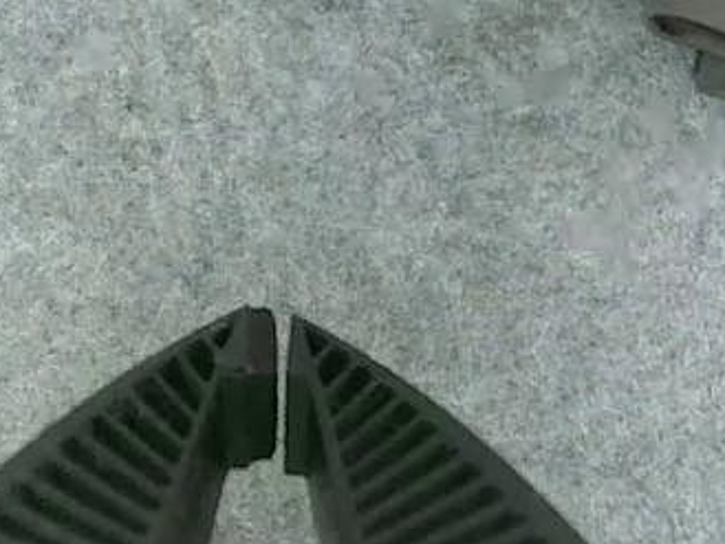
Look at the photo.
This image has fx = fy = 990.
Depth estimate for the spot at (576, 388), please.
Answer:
0.267 meters
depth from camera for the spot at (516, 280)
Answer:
0.262 meters
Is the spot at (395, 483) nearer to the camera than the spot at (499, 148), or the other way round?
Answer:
the spot at (395, 483)
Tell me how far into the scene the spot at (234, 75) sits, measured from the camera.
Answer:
0.245 meters
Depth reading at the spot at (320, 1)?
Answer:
0.246 meters
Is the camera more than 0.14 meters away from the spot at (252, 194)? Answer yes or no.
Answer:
yes
